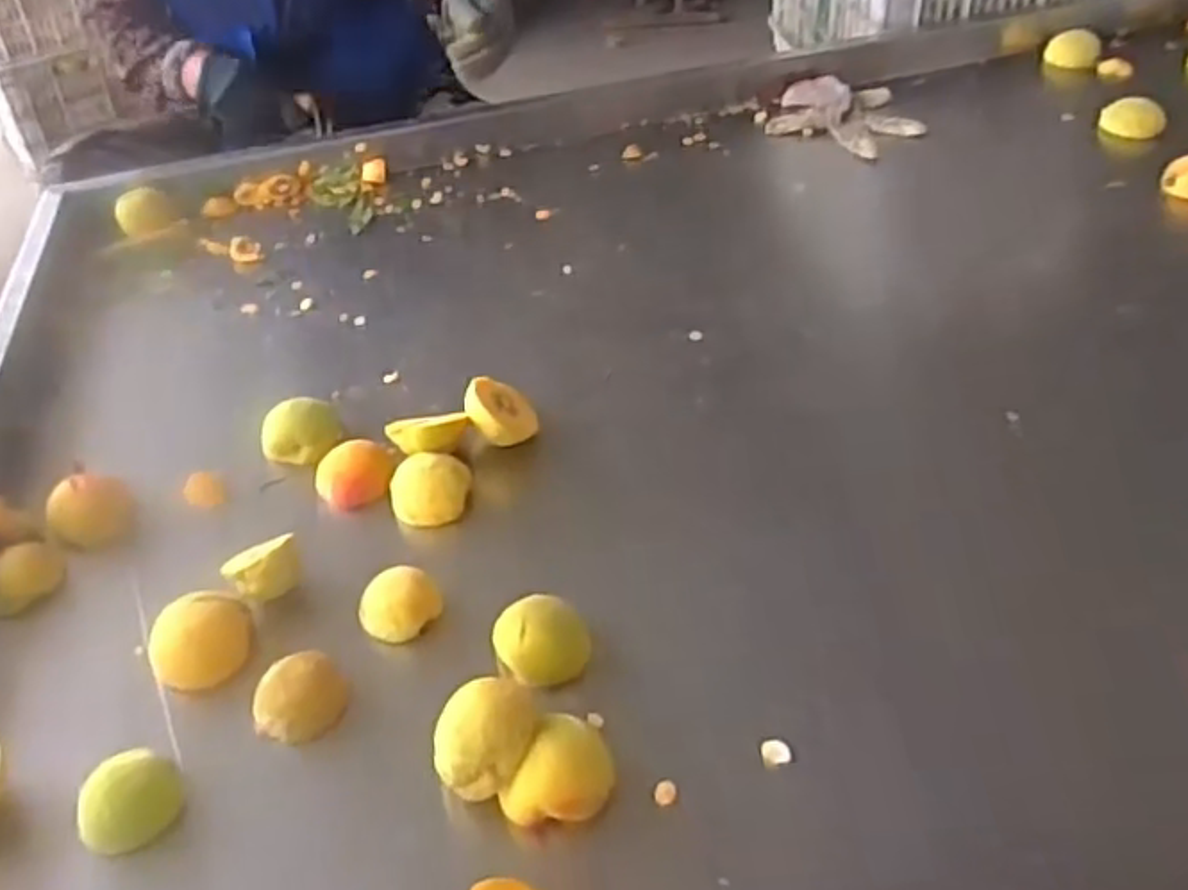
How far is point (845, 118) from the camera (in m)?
1.237
